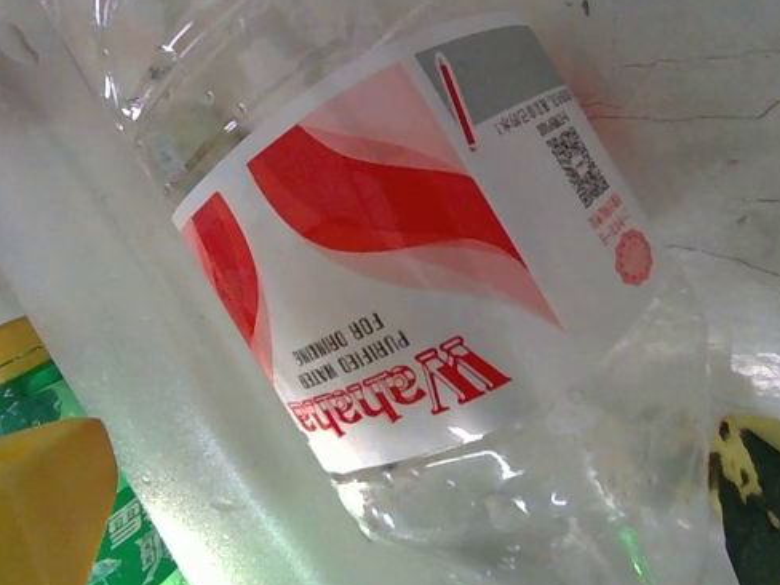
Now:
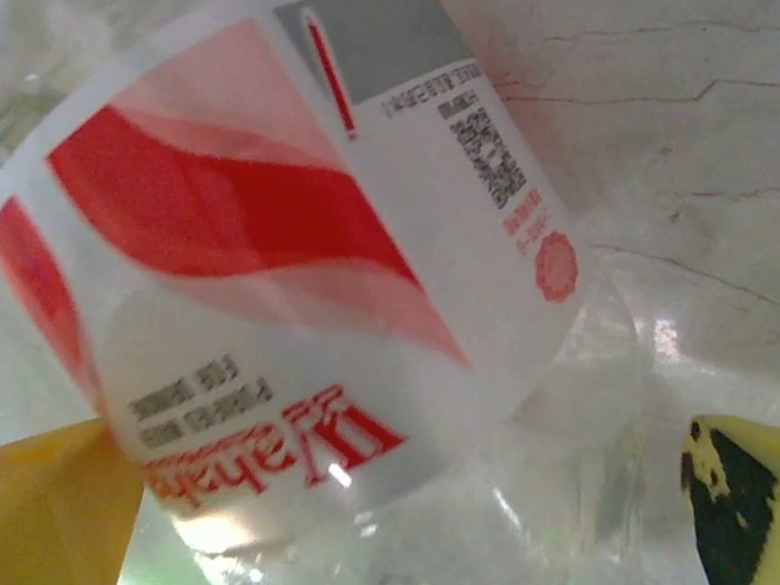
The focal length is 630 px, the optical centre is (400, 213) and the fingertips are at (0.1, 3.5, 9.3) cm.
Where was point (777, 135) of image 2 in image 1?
out of view
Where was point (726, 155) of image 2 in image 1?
out of view
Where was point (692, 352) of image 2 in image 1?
[758, 341]
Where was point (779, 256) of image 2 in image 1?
out of view
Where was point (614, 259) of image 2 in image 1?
[687, 258]
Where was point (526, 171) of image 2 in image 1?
[609, 179]
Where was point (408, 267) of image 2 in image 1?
[514, 248]
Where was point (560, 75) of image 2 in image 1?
[638, 97]
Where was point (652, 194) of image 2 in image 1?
[721, 200]
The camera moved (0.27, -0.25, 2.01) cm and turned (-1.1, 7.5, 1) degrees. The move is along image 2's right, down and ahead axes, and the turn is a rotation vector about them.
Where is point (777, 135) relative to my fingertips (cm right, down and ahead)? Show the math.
Same point in image 1: out of view, so can't triangulate
Depth by eye ≈ 9.0 cm
Right of the camera = (x - centre x) * depth / focal length = (777 - 400) * 9.0 / 630 = 5.4 cm
Down from the camera = (y - centre y) * depth / focal length = (135 - 213) * 9.0 / 630 = -1.1 cm
Offset = (right, down, depth) - fingertips = (5.4, -1.1, 9.0) - (0.1, 3.5, 9.3) = (5.3, -4.6, -0.3) cm
Would closing now pinch that exact spot? no
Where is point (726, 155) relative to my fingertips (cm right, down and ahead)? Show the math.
Same point in image 1: out of view, so can't triangulate
Depth by eye ≈ 9.4 cm
Right of the camera = (x - centre x) * depth / focal length = (726 - 400) * 9.4 / 630 = 4.9 cm
Down from the camera = (y - centre y) * depth / focal length = (155 - 213) * 9.4 / 630 = -0.9 cm
Offset = (right, down, depth) - fingertips = (4.9, -0.9, 9.4) - (0.1, 3.5, 9.3) = (4.8, -4.4, 0.1) cm
Would closing now pinch that exact spot? no
